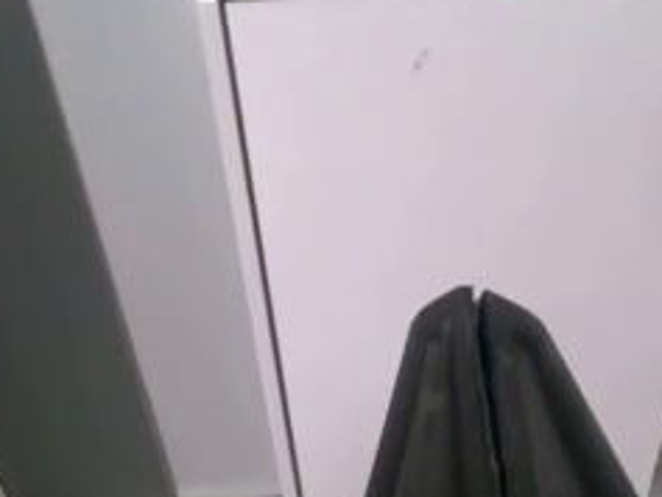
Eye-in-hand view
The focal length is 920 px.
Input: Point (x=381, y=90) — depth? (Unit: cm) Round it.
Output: 47 cm
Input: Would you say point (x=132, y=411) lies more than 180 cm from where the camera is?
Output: No
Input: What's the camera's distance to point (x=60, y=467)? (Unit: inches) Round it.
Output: 29 in
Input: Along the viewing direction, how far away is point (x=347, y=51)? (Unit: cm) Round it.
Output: 46 cm
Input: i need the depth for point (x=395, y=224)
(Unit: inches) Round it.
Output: 21 in
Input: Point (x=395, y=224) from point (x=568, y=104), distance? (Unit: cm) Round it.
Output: 11 cm
